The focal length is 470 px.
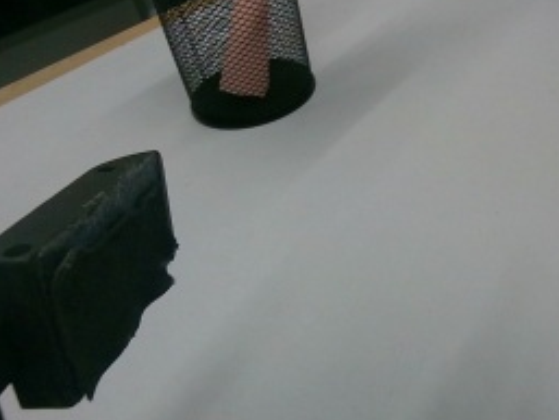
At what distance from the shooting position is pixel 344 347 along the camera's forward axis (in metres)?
0.16

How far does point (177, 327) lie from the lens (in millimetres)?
188

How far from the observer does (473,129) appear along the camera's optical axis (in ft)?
0.78

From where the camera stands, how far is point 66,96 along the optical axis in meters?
0.38

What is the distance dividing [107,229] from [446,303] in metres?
0.13

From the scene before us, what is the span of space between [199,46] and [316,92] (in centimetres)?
7.9

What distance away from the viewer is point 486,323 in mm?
155

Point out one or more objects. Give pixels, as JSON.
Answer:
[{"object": "mesh", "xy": [246, 31]}]

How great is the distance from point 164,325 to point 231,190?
80 millimetres

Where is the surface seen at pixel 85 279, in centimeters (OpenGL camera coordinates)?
(-2.8, -1.0, -7.5)

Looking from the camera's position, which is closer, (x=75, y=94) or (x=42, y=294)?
(x=42, y=294)

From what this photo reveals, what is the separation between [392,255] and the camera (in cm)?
18.8

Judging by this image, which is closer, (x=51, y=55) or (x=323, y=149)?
(x=323, y=149)

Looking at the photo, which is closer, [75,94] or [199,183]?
[199,183]

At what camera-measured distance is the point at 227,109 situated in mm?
287

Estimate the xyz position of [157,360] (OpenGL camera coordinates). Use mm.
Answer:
(-43, -54, -178)

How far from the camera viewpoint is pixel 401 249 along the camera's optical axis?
18.9 centimetres

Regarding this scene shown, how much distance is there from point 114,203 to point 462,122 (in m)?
0.21
